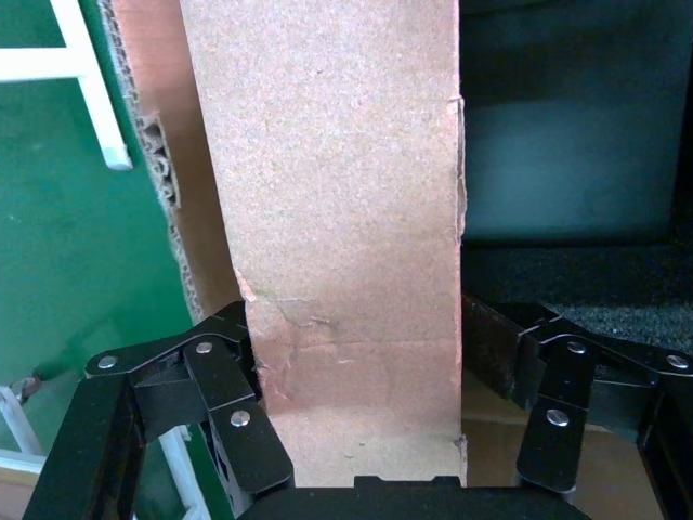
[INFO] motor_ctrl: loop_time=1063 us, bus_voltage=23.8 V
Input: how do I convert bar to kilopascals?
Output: Multiply the bar value by 100 to get kilopascals.
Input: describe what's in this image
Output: A black two-fingered gripper is positioned around a worn brown cardboard flap, with a green surface and white bars on the left and a dark, smooth panel on the right.
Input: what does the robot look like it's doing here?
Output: handling a cardboard flap
Input: From where the camera is, is pixel column 165, row 114 the more distant one compared to pixel column 362, row 173? Yes or no?
Output: Yes.
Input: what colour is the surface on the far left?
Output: green
Input: Can you tell how far the spot at column 338, row 195 is from the camera, in millimetres? Digits only.
Output: 112
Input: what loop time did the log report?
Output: 1063 us
